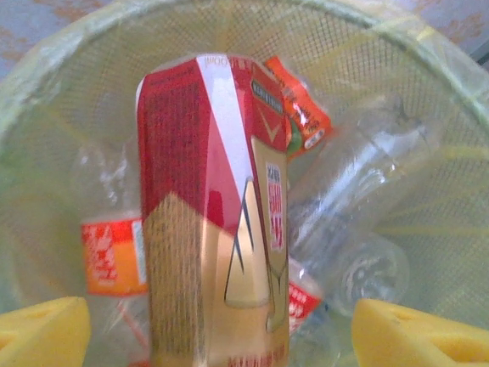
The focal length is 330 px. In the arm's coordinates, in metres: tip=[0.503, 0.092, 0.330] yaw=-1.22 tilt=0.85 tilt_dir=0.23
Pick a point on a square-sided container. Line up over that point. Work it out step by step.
Square-sided container: pixel (209, 224)
Where the gripper would land: (208, 315)
Gap right in the picture ~ -0.002 m
Gap up in the picture ~ 0.034 m
Picture right, in the arm's axes = (cos(yaw), sin(yaw)) = (cos(-1.22), sin(-1.22)) = (0.344, -0.939)
Picture up, in the arm's axes = (-sin(yaw), cos(yaw)) = (0.939, 0.344)
Move = gap right * picture right + gap up * picture up = -0.002 * (0.344, -0.939) + 0.034 * (0.939, 0.344) = (0.031, 0.014) m
Goal = tip + move = (0.503, 0.092) + (0.031, 0.014) = (0.534, 0.106) m
Length of the move = sqrt(0.031**2 + 0.014**2) = 0.034 m
Lined up to begin with (within 0.02 m)? 0.034 >= 0.02, so no
